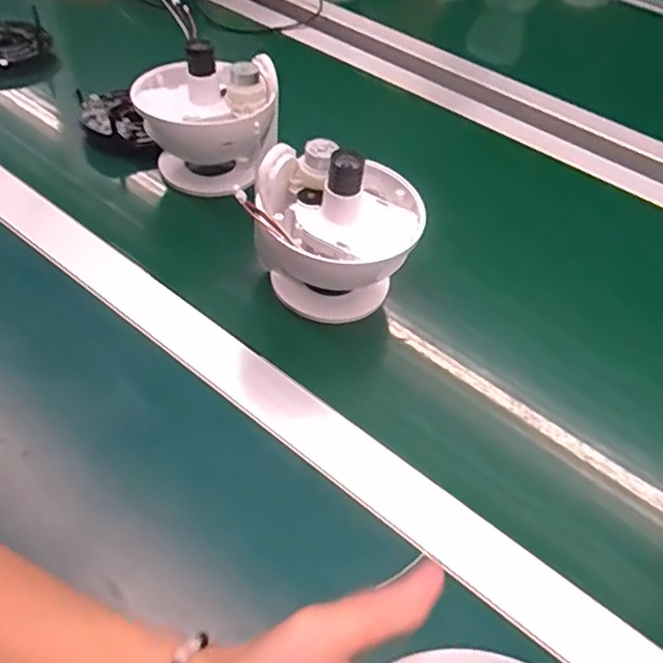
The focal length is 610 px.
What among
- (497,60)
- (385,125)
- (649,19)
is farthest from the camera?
(497,60)

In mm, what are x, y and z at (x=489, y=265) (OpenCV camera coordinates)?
(252, -106, 967)

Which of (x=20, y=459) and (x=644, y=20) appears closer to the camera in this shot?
(x=20, y=459)

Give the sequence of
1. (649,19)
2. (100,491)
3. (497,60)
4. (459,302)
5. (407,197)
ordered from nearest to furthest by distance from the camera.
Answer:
(100,491), (407,197), (459,302), (649,19), (497,60)

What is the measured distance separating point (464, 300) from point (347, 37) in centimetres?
43.5

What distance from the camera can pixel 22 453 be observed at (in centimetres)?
35.4

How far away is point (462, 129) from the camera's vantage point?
2.905ft

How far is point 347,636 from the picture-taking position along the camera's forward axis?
20.0cm

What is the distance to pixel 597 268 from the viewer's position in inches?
36.70

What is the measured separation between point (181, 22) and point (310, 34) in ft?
0.937

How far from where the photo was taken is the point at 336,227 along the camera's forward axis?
42.8cm

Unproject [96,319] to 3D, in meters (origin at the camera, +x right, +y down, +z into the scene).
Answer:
(-0.164, -0.009, 0.422)

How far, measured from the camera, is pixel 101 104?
0.590 metres

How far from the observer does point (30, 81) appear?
2.185 ft

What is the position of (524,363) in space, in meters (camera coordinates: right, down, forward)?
(0.316, 0.052, 0.990)

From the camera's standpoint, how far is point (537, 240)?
0.941 metres

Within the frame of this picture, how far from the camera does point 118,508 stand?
35.0 centimetres

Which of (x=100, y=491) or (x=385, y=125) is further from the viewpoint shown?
(x=385, y=125)

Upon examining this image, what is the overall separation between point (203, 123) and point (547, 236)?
62.4cm

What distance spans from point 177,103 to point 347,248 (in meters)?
0.219

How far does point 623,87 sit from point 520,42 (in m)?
0.234

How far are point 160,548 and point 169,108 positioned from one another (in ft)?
1.133

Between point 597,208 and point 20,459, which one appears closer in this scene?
point 20,459
